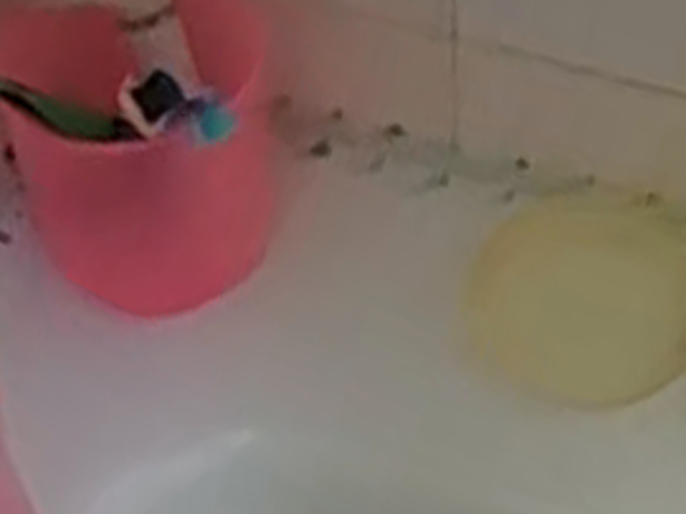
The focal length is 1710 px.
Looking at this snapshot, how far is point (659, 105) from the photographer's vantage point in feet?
2.151

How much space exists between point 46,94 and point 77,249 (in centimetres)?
7.2

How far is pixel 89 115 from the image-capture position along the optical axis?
2.174ft

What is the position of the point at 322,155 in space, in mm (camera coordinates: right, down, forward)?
(-8, -44, 739)

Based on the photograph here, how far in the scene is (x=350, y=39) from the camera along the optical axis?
0.702m

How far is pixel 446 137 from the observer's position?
2.339ft

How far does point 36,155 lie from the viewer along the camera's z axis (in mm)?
681

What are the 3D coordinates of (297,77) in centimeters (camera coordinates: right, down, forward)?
(-1.9, -7.6, 72.7)

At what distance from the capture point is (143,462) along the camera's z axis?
660 mm

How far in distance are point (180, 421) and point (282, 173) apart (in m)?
0.143

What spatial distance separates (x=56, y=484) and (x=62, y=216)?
105 mm

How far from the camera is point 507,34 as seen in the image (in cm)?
66.4

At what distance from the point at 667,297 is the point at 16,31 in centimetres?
27.6

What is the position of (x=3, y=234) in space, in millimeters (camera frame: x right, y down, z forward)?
(-135, -10, 714)

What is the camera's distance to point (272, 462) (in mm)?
652

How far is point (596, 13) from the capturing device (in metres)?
0.639
